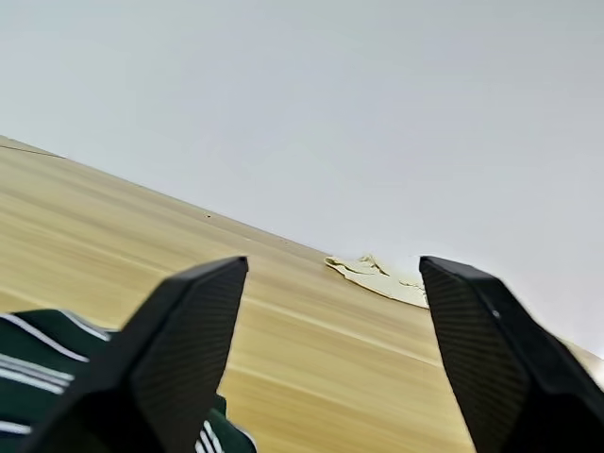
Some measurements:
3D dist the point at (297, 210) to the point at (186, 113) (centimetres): 28.6
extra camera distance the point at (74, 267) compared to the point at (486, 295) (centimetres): 20.0
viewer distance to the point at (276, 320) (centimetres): 31.1
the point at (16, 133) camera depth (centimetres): 57.5
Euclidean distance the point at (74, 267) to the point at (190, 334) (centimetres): 27.6
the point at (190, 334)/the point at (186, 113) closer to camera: point at (190, 334)
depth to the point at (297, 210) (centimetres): 60.8
